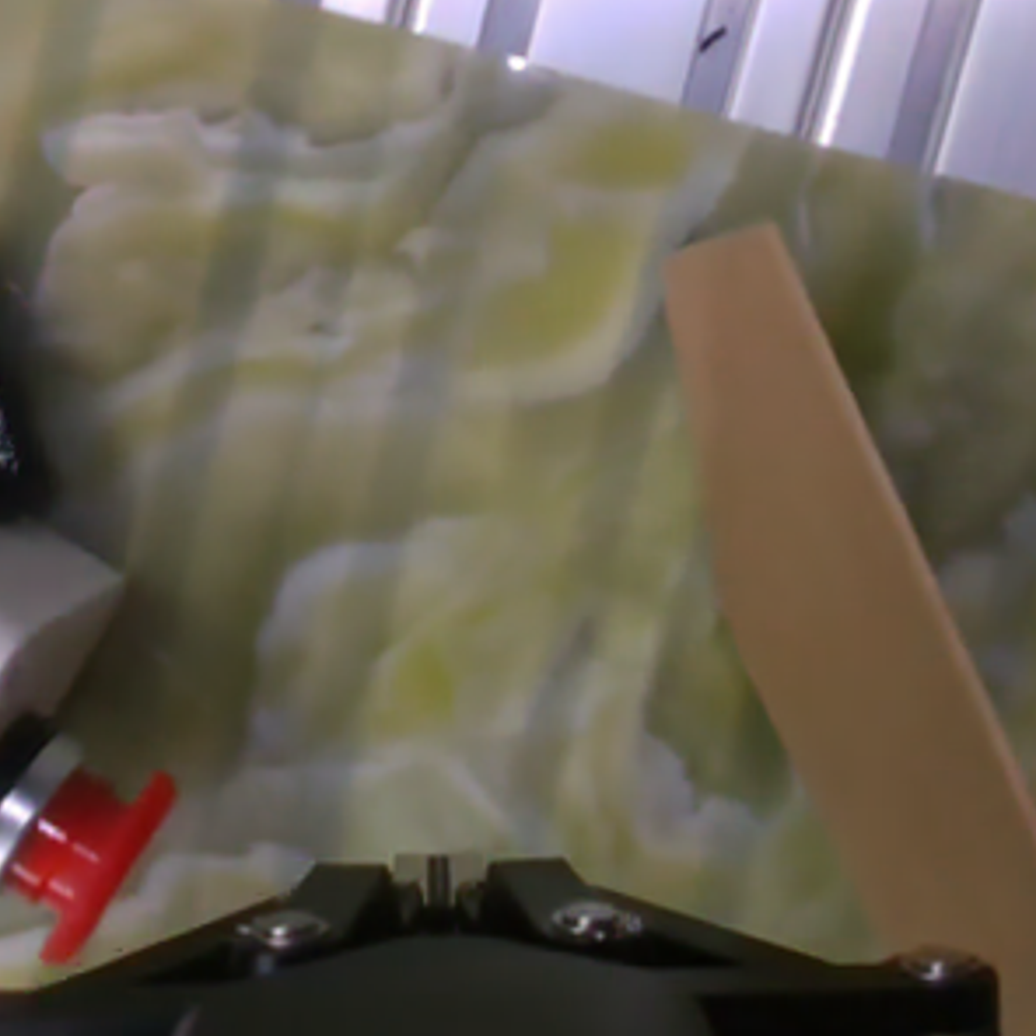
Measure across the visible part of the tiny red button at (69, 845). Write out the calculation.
Actual span ~ 1.7 cm
Edge pixels: (34, 822), (119, 877)
Apparent span = sqrt((119 - 34)**2 + (877 - 822)**2) = 101 px
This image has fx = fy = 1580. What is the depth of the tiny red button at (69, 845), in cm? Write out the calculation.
Distance = focal length * actual span / apparent span = 1580 * 1.7 / 101 = 26.6 cm
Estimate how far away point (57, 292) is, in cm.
30.0
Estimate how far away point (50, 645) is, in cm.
26.0
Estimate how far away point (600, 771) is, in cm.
30.5
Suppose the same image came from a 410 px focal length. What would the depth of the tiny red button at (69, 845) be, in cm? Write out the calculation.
Distance = focal length * actual span / apparent span = 410 * 1.7 / 101 = 6.9 cm
